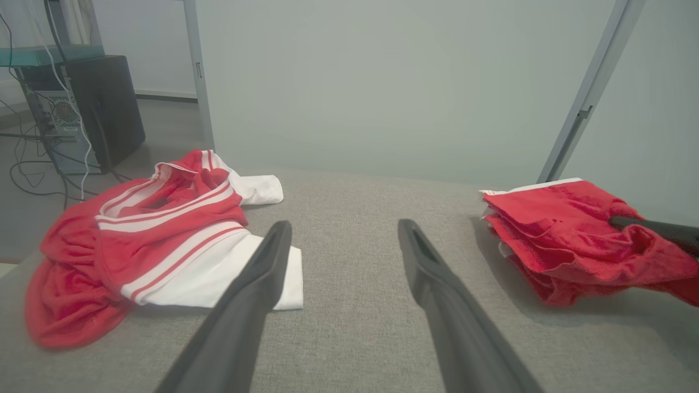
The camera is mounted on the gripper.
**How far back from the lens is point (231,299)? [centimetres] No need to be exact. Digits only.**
7

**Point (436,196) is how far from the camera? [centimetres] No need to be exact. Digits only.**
41

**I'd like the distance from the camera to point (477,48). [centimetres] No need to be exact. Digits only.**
62

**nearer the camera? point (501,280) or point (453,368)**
point (453,368)

